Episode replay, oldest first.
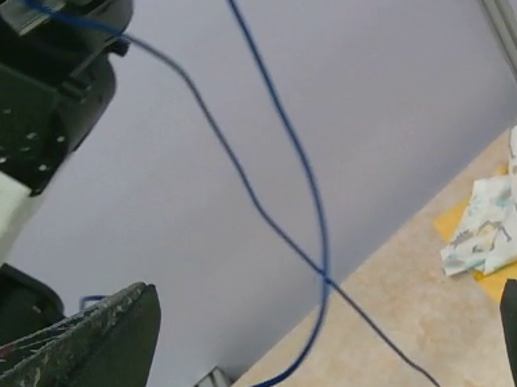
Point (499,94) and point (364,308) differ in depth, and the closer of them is point (364,308).
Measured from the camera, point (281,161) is 0.88 metres away.
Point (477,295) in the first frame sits 0.71 metres from the camera.
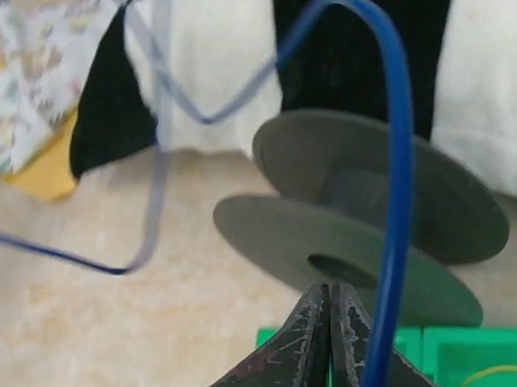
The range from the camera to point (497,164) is 0.41 metres.
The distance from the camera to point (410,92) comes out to 0.41 metres.
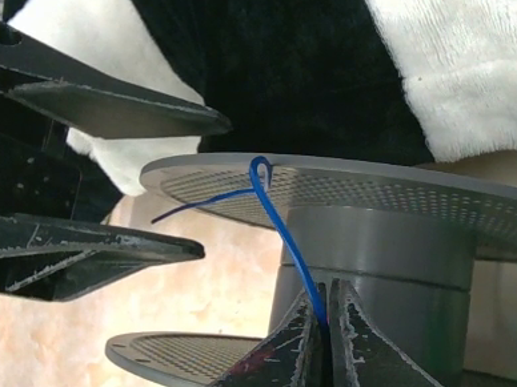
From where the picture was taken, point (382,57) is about 0.23 metres away.
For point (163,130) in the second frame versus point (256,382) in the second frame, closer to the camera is point (256,382) in the second frame.
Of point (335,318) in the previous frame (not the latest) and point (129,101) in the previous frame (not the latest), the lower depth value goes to point (335,318) in the previous frame (not the latest).
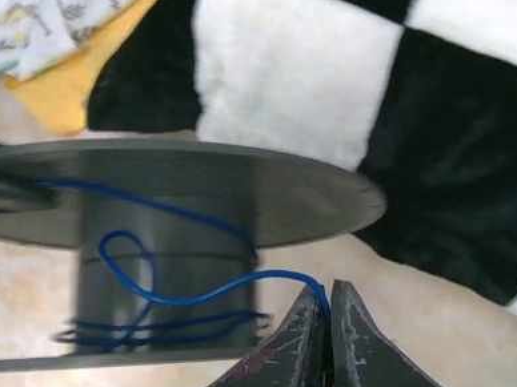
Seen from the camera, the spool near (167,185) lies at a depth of 0.22 metres.
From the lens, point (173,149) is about 0.19 metres away.
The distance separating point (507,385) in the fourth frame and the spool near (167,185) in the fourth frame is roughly 0.33 metres.
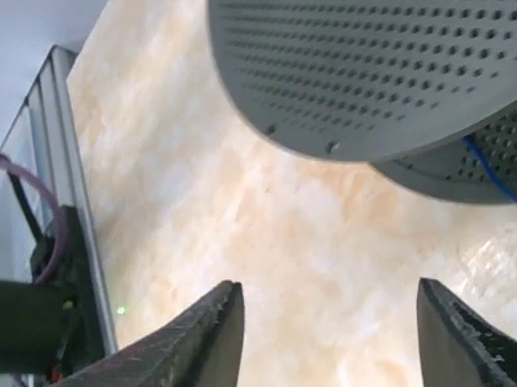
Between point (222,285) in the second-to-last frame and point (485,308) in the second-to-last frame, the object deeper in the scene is point (485,308) in the second-to-last frame.
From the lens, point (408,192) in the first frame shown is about 0.97 metres away.
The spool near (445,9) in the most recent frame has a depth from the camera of 0.14 metres.
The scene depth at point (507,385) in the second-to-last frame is 0.42 metres.
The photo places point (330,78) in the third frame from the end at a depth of 0.25 metres.
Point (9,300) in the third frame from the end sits 0.71 metres from the camera.
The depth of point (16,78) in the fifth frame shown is 0.63 metres.
